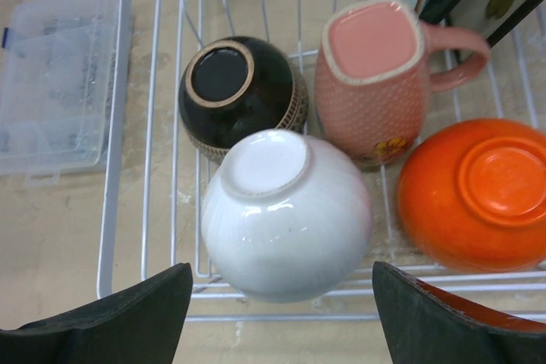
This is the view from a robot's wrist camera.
Input: Would rotating the camera to the left push the salmon-pink mug further from the centre of view?
Output: yes
Input: Swiping the salmon-pink mug away from the gripper: left or right, from the camera's view?
Output: right
